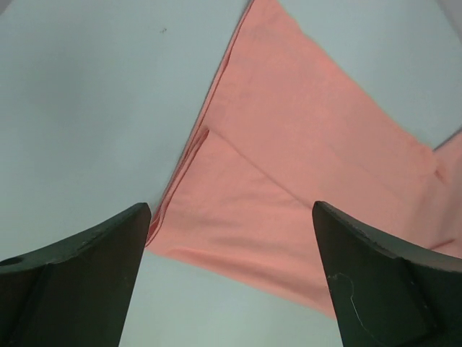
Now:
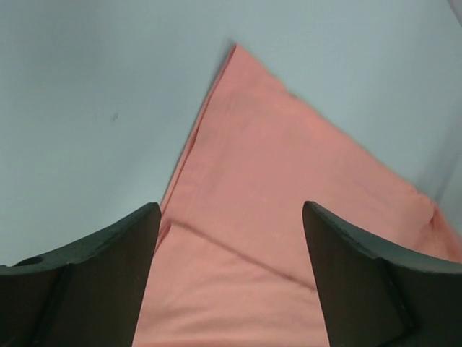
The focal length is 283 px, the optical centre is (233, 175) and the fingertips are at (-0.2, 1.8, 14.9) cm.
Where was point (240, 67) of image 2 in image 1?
[263, 6]
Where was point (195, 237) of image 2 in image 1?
[229, 148]
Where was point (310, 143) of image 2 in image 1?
[323, 82]
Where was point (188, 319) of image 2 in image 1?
[223, 231]
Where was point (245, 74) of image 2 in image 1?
[268, 12]
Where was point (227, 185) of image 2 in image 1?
[255, 107]
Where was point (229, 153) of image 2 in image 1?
[255, 78]
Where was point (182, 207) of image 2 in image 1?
[218, 119]
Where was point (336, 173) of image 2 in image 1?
[346, 114]
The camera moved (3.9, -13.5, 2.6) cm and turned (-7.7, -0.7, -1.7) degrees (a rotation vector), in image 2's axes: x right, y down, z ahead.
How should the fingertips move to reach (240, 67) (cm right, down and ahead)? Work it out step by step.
Same point in image 1: (263, 6)
Lens distortion: small
With the camera's turn undone = (263, 6) rotated by (7.7, 0.7, 1.7) degrees = (276, -50)
Disparity in y = -50 - 67 = -117 px
Pixels from centre = -50 - 175 = -225 px
Depth = (focal length · move down - pixels from centre · move ahead) / disparity = (283 · (-13.5) - (-225) · 2.6) / (-117) = (-3820.5 - (-585)) / (-117) = -3235.5 / (-117) = 27.7 cm
Right of the camera = (x - centre x) · depth / focal length = (240 - 233) · 27.7 / 283 = 0.7 cm
Down from the camera = (y - centre y) · depth / focal length = (67 - 175) · 27.7 / 283 = -10.6 cm
Offset = (right, down, depth) - fingertips = (0.7, -10.6, 27.7) - (-0.2, 1.8, 14.9) = (0.9, -12.4, 12.8) cm
Would closing now pinch that exact spot? no
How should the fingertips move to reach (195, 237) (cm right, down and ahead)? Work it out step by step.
Same point in image 1: (229, 148)
Lens distortion: small
With the camera's turn undone = (229, 148) rotated by (7.7, 0.7, 1.7) degrees = (234, 109)
Disparity in y = 109 - 237 = -128 px
Pixels from centre = 109 - 175 = -66 px
Depth = (focal length · move down - pixels from centre · move ahead) / disparity = (283 · (-13.5) - (-66) · 2.6) / (-128) = (-3820.5 - (-171.6)) / (-128) = -3648.9 / (-128) = 28.5 cm
Right of the camera = (x - centre x) · depth / focal length = (195 - 233) · 28.5 / 283 = -3.8 cm
Down from the camera = (y - centre y) · depth / focal length = (237 - 175) · 28.5 / 283 = 6.2 cm
Offset = (right, down, depth) - fingertips = (-3.8, 6.2, 28.5) - (-0.2, 1.8, 14.9) = (-3.6, 4.4, 13.6) cm
Would closing now pinch that exact spot? no
